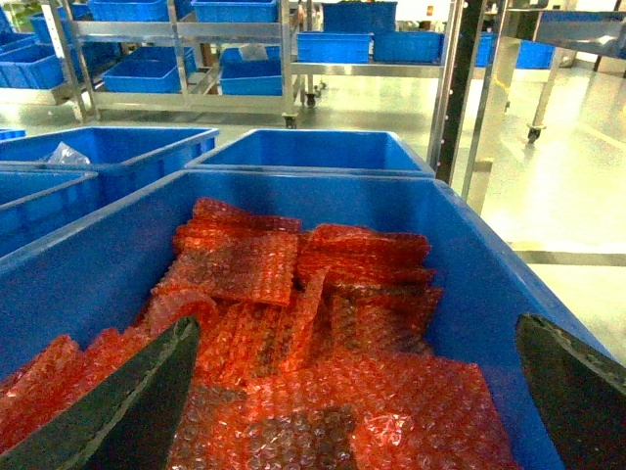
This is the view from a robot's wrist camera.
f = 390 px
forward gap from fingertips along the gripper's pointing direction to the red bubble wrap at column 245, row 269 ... 25.6 cm.
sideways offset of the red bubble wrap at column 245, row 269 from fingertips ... Left 8.8 cm.
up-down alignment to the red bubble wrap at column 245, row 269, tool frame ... Down 15.3 cm.
